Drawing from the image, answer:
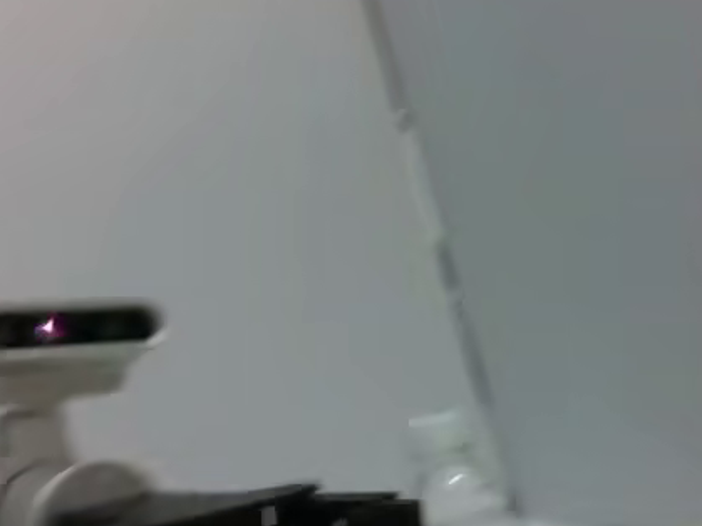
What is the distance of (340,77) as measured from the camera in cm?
97.3

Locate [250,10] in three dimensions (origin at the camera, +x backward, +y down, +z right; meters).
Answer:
(-0.952, -0.231, -0.091)

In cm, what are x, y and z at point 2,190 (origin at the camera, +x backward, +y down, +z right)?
(-86.4, -5.9, -28.5)

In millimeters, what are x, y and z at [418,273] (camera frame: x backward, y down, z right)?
(-971, 10, 64)

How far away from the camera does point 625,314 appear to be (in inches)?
29.80

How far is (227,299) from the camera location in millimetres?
910

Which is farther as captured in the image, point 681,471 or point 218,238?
point 218,238

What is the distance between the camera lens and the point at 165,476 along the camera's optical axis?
2.872 feet

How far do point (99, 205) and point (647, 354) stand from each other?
0.471 metres

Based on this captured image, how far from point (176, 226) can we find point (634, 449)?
0.432 meters

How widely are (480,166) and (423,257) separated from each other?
0.415 feet

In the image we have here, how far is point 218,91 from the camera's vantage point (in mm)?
933

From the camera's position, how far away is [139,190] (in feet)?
2.946

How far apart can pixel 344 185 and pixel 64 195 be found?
0.811ft

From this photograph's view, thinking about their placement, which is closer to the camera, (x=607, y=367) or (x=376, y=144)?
(x=607, y=367)

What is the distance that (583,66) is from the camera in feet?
2.413

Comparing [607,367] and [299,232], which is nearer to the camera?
[607,367]

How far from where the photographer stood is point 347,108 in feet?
3.183

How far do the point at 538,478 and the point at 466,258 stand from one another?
214mm

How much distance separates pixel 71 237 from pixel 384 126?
0.306m

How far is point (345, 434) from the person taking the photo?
928 mm
